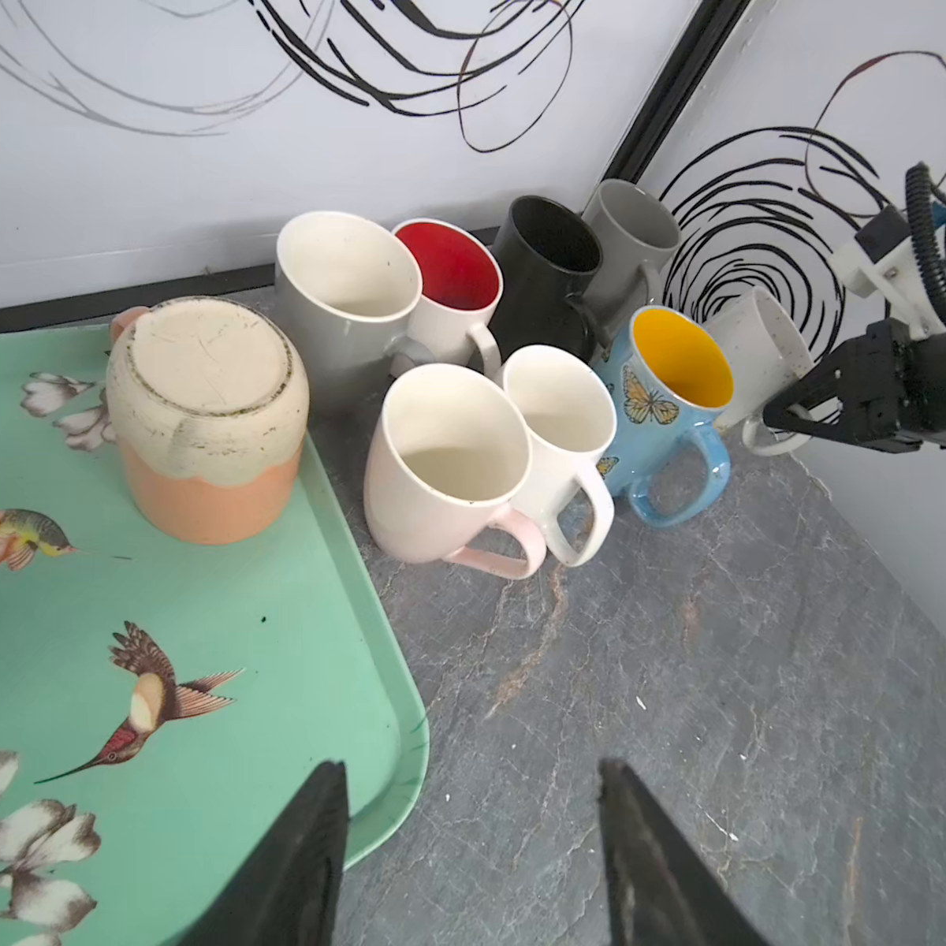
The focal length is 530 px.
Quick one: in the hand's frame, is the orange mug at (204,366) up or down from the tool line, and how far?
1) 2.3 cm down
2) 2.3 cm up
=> 2
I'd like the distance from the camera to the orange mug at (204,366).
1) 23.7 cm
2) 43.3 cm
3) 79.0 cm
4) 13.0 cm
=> 1
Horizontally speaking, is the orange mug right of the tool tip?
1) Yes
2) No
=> 2
